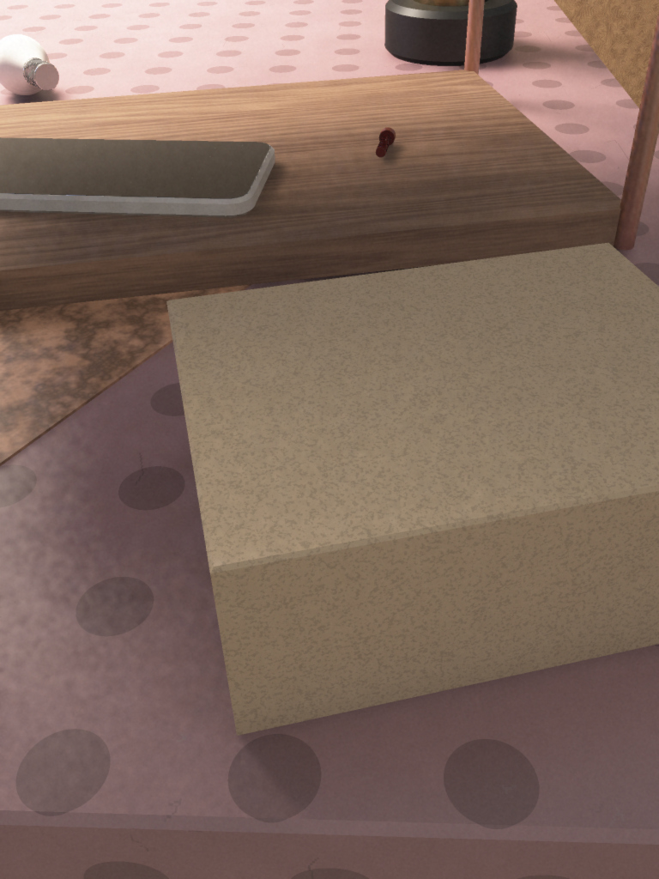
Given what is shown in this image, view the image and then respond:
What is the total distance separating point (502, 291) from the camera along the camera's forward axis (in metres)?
0.226

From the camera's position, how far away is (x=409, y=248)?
344 millimetres

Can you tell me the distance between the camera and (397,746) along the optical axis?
0.179 m

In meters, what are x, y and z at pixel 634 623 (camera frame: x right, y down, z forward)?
(0.069, 0.042, 0.190)

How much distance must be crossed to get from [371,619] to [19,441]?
14.8cm

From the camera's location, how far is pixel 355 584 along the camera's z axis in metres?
0.160

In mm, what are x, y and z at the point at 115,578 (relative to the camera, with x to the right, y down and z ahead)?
(-56, 36, 219)

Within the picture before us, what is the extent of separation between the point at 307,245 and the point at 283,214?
0.028 metres

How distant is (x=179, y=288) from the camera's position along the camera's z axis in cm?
33.7

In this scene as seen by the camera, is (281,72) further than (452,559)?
Yes

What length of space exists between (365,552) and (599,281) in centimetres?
11.9

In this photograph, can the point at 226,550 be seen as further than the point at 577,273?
No

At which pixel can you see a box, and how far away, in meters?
(425,475), 0.168 meters

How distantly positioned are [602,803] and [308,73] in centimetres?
53.6

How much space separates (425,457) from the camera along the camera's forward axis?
172 mm

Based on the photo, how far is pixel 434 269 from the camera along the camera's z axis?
237 mm

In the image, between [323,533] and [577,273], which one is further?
[577,273]

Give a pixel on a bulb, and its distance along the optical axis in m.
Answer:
(26, 66), 0.531 m

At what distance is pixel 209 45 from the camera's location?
2.143 feet
